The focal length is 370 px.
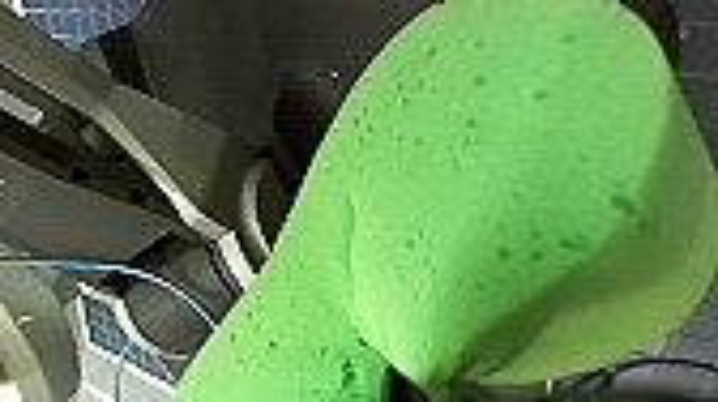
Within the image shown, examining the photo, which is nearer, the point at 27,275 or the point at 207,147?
the point at 207,147

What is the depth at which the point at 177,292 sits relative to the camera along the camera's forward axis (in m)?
0.25

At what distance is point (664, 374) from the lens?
1.700 feet

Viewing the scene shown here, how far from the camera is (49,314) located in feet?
1.67

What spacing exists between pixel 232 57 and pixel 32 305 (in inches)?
17.74

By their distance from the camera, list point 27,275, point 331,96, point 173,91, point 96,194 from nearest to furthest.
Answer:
point 96,194 → point 331,96 → point 173,91 → point 27,275

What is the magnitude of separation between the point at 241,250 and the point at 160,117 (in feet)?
0.32

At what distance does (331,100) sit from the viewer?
27.5cm

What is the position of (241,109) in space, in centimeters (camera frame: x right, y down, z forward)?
(-9.6, -8.5, 33.4)

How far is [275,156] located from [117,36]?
0.991 ft

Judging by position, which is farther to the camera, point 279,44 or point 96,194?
point 279,44

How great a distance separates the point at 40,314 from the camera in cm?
49.7

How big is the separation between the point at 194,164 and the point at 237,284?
0.08 meters

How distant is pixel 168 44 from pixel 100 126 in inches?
8.36

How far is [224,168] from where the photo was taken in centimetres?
23.8

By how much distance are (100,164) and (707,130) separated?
0.57m

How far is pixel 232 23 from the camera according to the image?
32.3 cm

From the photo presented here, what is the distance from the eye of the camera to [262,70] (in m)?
0.31

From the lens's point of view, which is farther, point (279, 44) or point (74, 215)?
point (279, 44)

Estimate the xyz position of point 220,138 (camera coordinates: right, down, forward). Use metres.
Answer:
(-0.086, -0.043, 0.247)

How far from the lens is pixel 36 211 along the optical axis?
0.709ft

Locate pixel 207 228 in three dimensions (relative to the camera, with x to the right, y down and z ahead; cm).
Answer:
(-8.4, 1.5, 22.0)

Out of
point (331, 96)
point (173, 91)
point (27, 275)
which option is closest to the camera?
point (331, 96)
